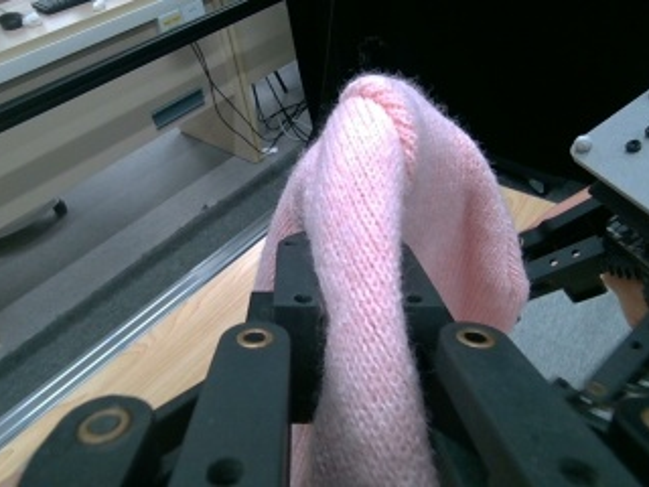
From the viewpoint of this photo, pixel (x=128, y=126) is 1.36 meters away.
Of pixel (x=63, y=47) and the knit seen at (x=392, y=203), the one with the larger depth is pixel (x=63, y=47).
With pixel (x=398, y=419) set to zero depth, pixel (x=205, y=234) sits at 1.46 meters.
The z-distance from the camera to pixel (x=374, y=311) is 0.08 meters.
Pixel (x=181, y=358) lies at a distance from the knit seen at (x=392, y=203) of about 0.47 meters.
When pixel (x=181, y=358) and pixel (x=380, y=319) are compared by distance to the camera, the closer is pixel (x=380, y=319).
